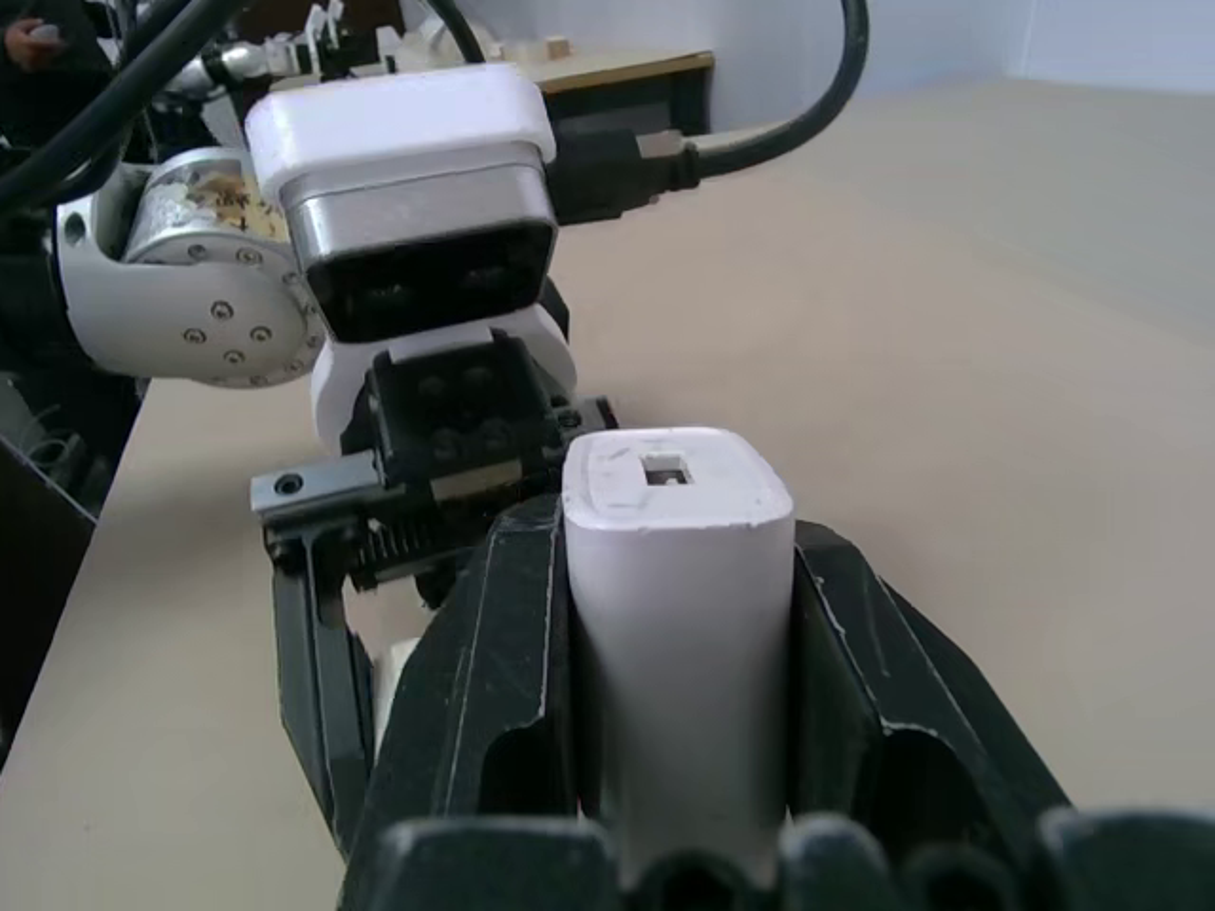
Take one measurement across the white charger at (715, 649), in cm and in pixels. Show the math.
True span ~ 1.9 cm
Edge pixels: (589, 649), (786, 649)
Span in the image = 786 - 589 = 197 px
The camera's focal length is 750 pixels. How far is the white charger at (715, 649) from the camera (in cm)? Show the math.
Depth = focal length * true span / span in the image = 750 * 1.9 / 197 = 7.2 cm
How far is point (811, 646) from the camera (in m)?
0.069
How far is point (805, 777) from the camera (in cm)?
6.9
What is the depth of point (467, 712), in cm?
5.8
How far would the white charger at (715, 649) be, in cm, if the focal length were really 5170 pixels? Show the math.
Depth = focal length * true span / span in the image = 5170 * 1.9 / 197 = 49.9 cm
